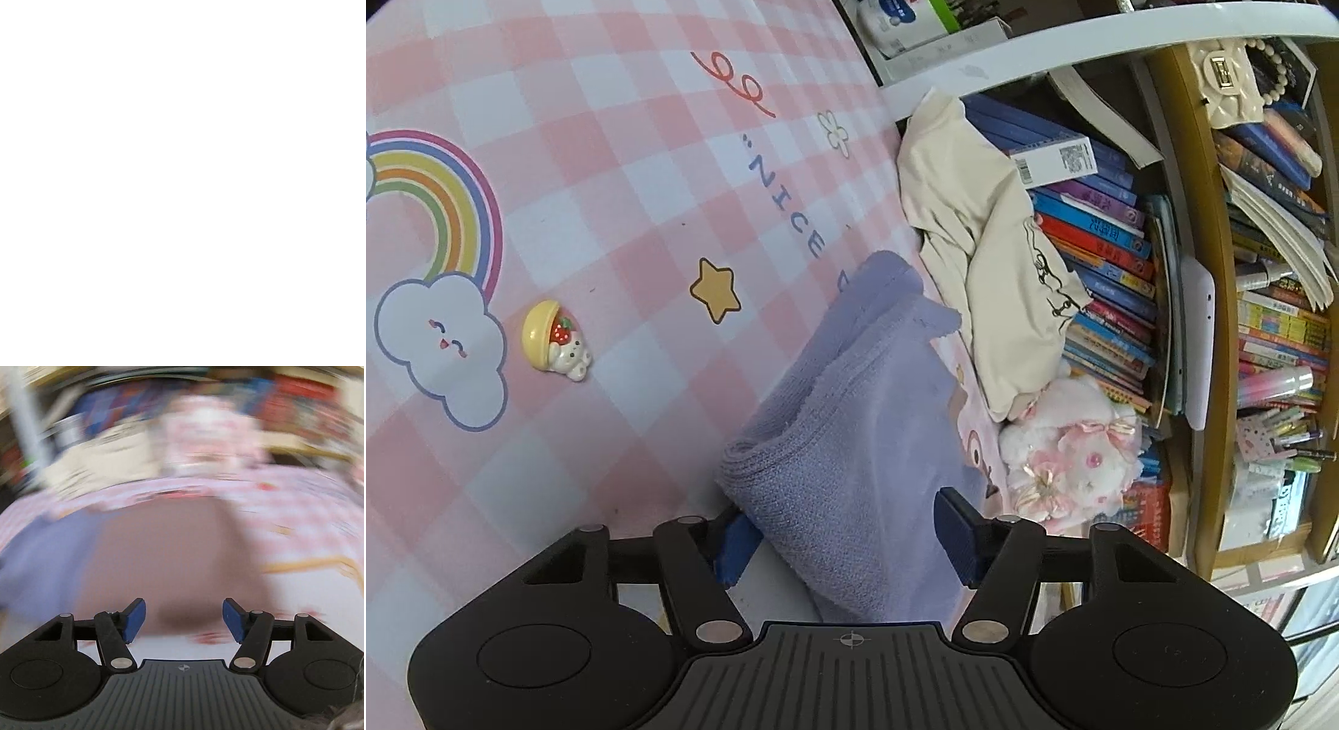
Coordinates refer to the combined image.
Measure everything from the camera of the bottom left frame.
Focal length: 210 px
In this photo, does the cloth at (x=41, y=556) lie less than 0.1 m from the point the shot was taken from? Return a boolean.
False
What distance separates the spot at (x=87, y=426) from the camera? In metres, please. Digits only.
0.477
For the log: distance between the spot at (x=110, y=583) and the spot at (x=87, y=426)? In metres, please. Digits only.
0.496
